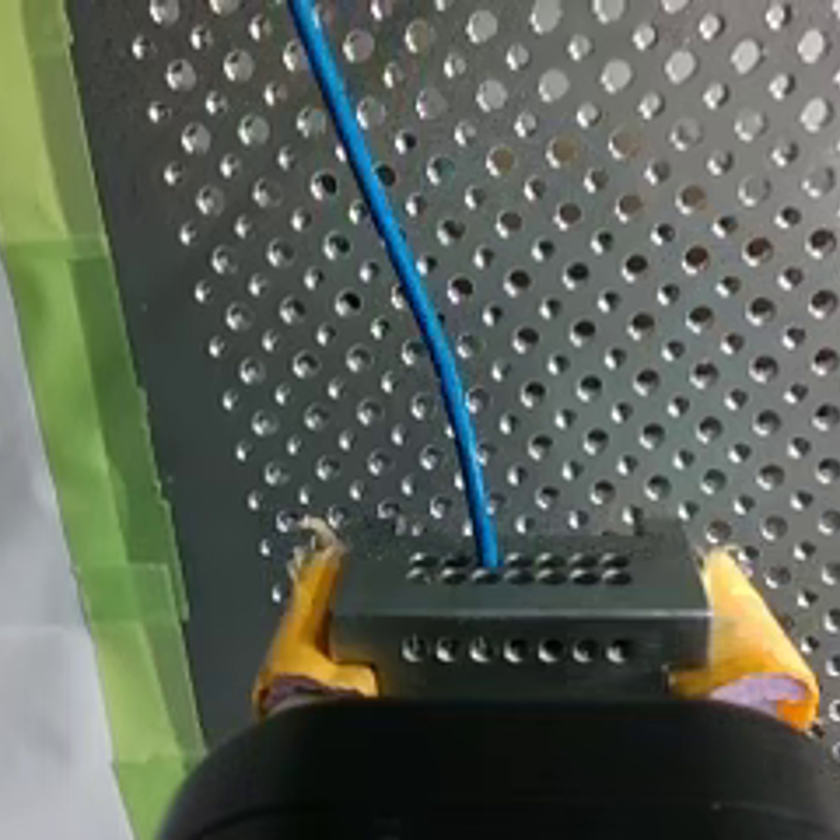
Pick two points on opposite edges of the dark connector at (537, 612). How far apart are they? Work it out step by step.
Physical size ≈ 4.2 cm
Edges: (334, 612), (705, 612)
Apparent size = 705 - 334 = 371 px
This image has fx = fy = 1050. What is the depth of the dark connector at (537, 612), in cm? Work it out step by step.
Depth = focal length × physical size / apparent size = 1050 × 4.2 / 371 = 11.9 cm
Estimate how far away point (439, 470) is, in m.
0.384
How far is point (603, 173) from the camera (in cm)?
34.1
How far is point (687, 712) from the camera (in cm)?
9.0
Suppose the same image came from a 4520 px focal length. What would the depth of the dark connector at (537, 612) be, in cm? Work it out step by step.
Depth = focal length × physical size / apparent size = 4520 × 4.2 / 371 = 51.2 cm
